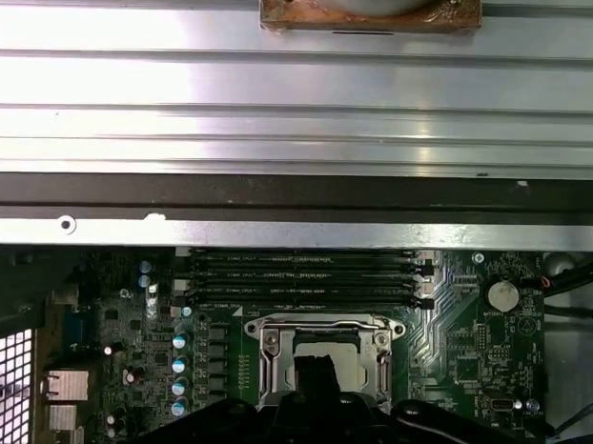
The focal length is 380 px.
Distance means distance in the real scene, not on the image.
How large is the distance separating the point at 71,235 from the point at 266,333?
0.531ft

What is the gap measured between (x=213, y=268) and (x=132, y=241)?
0.15m

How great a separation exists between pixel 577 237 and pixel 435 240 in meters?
0.04

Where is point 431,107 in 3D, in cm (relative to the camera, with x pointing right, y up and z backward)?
(9.8, 8.4, -27.6)

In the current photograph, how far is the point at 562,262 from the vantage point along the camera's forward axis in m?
0.26

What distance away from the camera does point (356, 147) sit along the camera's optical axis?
275 millimetres

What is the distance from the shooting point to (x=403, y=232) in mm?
96

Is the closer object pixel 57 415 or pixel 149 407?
pixel 57 415

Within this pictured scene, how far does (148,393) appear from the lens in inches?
9.35

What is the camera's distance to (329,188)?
3.73 inches

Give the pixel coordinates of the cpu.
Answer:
[349, 365]

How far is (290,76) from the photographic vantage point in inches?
10.78

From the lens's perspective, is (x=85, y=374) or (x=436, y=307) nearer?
(x=85, y=374)

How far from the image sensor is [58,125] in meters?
0.27

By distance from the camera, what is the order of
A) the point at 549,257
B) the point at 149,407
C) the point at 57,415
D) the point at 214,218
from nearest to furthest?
the point at 214,218
the point at 57,415
the point at 149,407
the point at 549,257

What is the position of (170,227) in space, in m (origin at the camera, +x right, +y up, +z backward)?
(-0.032, -0.001, -0.095)

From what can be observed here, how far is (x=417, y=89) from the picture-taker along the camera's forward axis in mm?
276

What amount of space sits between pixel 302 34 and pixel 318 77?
33 millimetres
